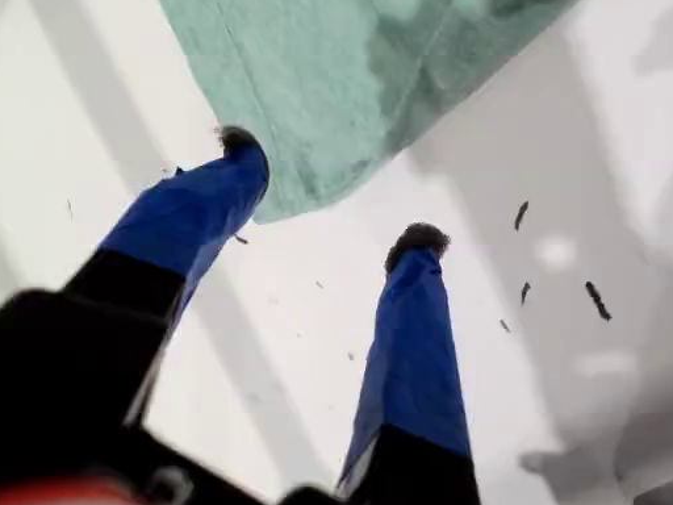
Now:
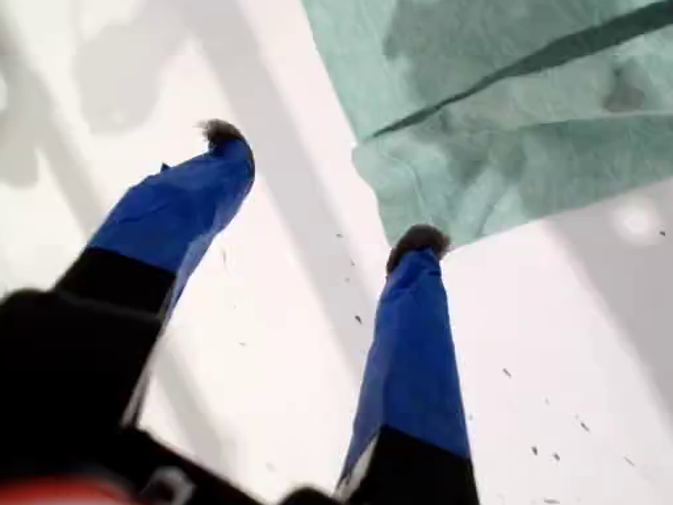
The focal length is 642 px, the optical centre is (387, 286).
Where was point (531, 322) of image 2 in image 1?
[331, 214]
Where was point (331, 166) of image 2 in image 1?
[142, 83]
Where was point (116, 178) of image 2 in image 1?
out of view
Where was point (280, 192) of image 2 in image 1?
[102, 117]
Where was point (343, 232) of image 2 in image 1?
[163, 150]
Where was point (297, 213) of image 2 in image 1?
[121, 137]
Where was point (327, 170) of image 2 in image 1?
[139, 88]
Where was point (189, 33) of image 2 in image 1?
out of view
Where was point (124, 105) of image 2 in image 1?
out of view
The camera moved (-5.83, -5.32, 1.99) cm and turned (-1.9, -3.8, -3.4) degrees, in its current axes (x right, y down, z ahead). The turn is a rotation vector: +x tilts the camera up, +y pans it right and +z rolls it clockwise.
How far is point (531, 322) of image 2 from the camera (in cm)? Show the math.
Match in image 1: (331, 214)
Lens distortion: small
Corrected for the turn = (331, 214) rotated by (1.9, 3.8, 3.4) degrees = (379, 191)
Shift in x = 379 - 531 = -152 px
Pixels from centre = 379 - 387 = -8 px
Depth = (focal length × move right - pixels from centre × move ahead) / shift = (642 × (-5.83) - (-8) × 1.99) / (-152) = (-3742.86 - (-15.92)) / (-152) = -3726.94 / (-152) = 24.5 cm
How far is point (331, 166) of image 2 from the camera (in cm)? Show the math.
Match in image 1: (142, 83)
Lens distortion: small
Corrected for the turn = (142, 83) rotated by (1.9, 3.8, 3.4) degrees = (200, 51)
Shift in x = 200 - 331 = -131 px
Pixels from centre = 200 - 387 = -187 px
Depth = (focal length × move right - pixels from centre × move ahead) / shift = (642 × (-5.83) - (-187) × 1.99) / (-131) = (-3742.86 - (-372.13)) / (-131) = -3370.73 / (-131) = 25.7 cm
